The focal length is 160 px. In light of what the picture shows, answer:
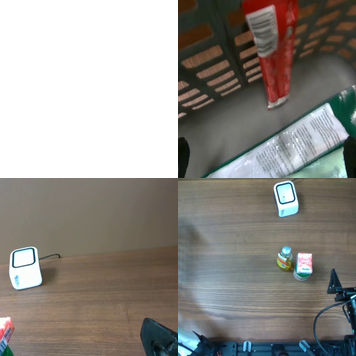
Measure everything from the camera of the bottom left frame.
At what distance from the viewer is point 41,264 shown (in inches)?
23.29

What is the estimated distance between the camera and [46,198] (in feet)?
1.72

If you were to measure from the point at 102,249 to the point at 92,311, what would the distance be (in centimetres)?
31.5

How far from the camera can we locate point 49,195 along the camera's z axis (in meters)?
0.52

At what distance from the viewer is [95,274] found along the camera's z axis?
19.45 inches

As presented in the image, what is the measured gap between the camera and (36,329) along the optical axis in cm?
31.7

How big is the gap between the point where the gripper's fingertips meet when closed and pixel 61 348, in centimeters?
21.8

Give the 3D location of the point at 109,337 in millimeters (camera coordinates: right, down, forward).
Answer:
(35, 126, 297)

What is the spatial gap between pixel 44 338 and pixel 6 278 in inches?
12.46

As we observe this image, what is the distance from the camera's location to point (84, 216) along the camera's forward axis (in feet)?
1.84

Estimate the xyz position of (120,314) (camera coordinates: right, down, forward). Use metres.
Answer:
(0.062, 0.098, 0.346)

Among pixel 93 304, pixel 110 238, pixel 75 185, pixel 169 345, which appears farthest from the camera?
pixel 110 238

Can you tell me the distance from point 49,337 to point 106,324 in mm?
113

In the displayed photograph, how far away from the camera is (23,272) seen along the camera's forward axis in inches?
17.12

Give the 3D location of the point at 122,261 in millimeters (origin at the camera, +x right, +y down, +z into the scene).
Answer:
(108, -17, 555)

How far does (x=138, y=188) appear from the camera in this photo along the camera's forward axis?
20.84 inches

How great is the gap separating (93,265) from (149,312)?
250mm

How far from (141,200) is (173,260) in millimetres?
213

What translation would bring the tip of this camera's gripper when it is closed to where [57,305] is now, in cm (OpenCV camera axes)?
(-5.9, 5.9, 28.6)

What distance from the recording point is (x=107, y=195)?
534 millimetres

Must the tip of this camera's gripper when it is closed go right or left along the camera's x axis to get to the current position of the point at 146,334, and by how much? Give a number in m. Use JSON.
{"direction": "right", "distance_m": 0.047}

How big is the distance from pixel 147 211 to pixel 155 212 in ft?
0.09

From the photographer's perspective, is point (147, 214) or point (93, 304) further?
point (147, 214)

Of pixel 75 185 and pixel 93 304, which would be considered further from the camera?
pixel 75 185

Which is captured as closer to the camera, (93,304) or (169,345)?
(169,345)

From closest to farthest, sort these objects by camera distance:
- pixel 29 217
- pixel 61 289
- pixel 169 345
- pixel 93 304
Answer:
pixel 169 345 → pixel 93 304 → pixel 61 289 → pixel 29 217

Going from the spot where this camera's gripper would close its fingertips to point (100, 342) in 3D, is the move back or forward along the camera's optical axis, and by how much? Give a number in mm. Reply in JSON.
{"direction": "forward", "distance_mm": 195}
